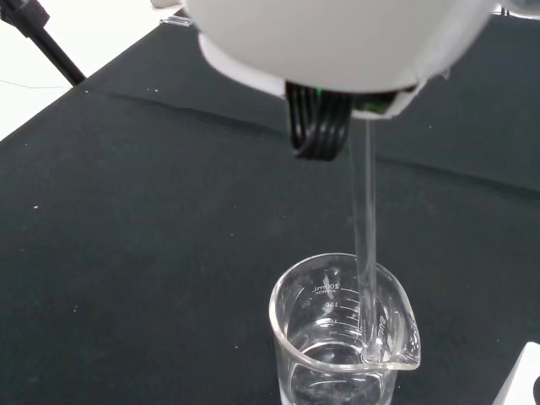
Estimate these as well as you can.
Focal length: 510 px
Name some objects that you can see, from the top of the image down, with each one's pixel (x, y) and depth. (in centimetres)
black tripod: [29, 17]; 57.0 cm
clear glass beaker: [315, 310]; 28.9 cm

